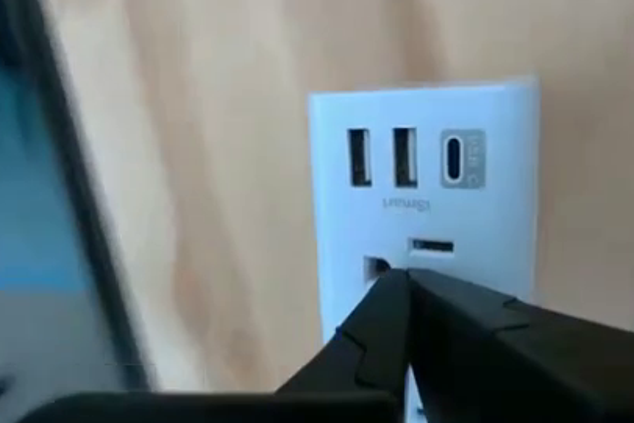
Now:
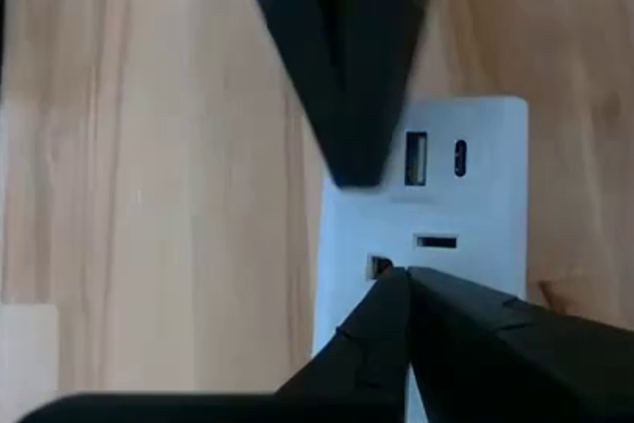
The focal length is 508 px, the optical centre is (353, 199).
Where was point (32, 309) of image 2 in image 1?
[72, 13]
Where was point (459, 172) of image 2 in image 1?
moved
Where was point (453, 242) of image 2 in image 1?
moved
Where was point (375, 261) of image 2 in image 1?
moved
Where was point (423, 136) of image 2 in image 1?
moved
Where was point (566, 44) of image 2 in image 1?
out of view
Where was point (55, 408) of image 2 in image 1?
on the gripper
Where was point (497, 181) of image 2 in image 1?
moved
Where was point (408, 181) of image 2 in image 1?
moved
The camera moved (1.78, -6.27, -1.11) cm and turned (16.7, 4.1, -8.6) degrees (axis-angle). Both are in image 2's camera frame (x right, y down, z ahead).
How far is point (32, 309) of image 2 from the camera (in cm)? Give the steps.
Match in image 1: (72, 13)
Lens distortion: small
Without the rotation = (72, 13) rotated by (-16.7, -4.1, 8.6) degrees = (65, 124)
Disparity in y = 124 - 309 = -185 px
Pixels from centre = 124 - 199 = -75 px
Depth = (focal length * move down - pixels from centre * move ahead) / disparity = (508 * (-6.27) - (-75) * (-1.11)) / (-185) = (-3185.16 - 83.25) / (-185) = -3268.41 / (-185) = 17.7 cm
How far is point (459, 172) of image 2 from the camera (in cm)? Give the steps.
Match in image 1: it moved, so can't triangulate
Depth: about 10.5 cm
